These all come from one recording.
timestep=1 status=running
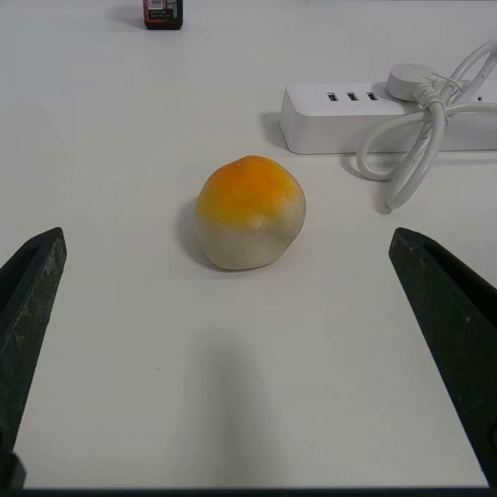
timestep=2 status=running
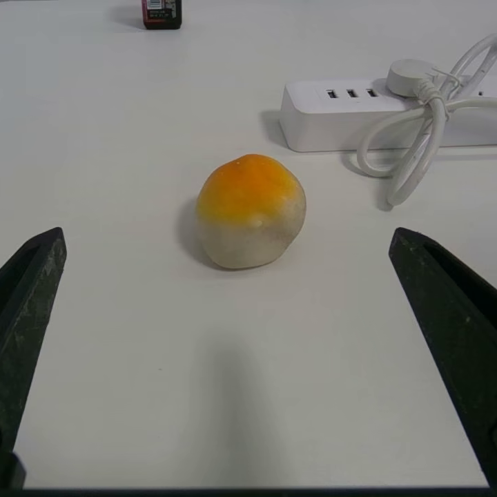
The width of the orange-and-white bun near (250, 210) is 55 mm.
